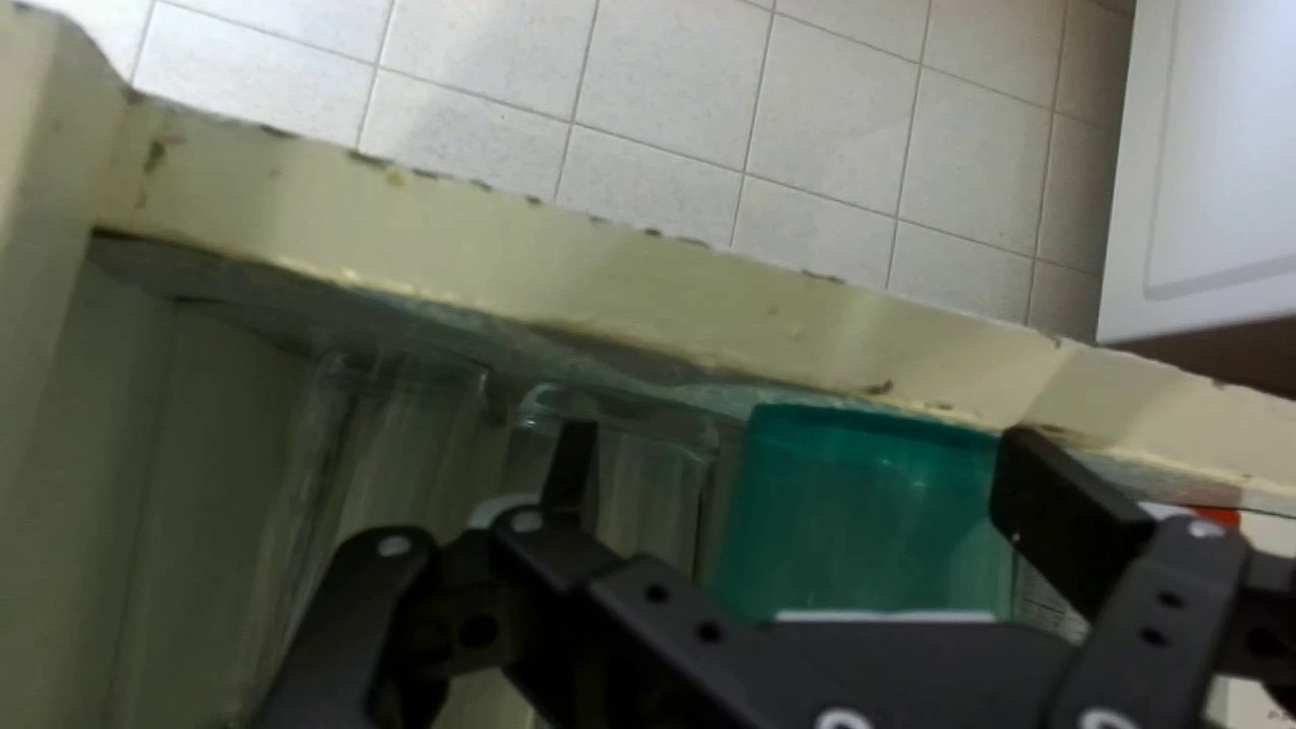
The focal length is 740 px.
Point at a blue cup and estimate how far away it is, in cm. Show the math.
Position in the image: (871, 506)
Endpoints: (725, 511), (987, 511)
Apparent size = 987 − 725 = 262 px
Actual size ≈ 5.9 cm
Distance from the camera = focal length × actual size ÷ apparent size = 740 × 5.9 ÷ 262 = 16.7 cm
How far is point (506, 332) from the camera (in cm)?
13.8
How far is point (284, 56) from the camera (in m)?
0.402
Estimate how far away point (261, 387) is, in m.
0.247
